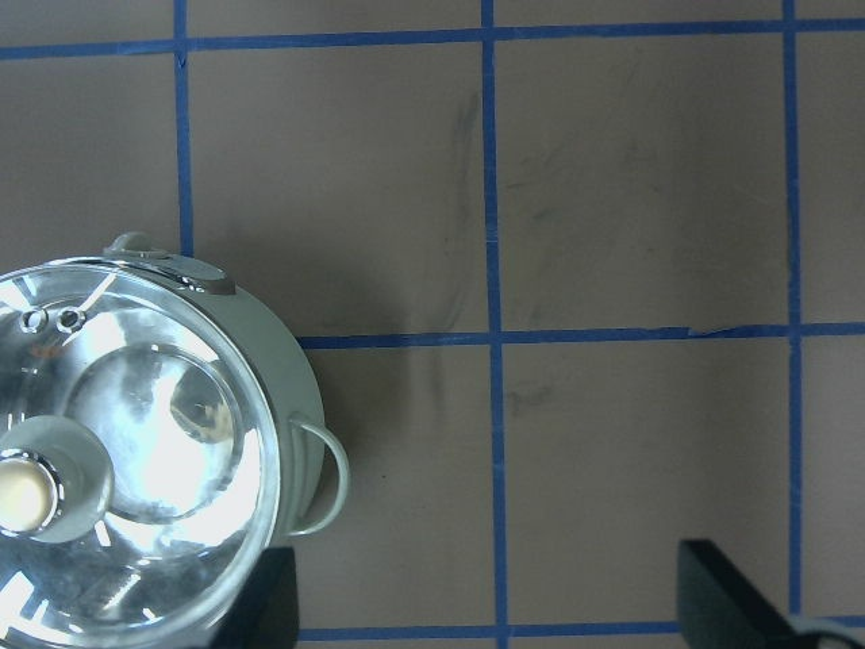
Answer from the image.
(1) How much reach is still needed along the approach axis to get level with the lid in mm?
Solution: Approx. 280 mm.
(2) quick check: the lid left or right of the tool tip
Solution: Left.
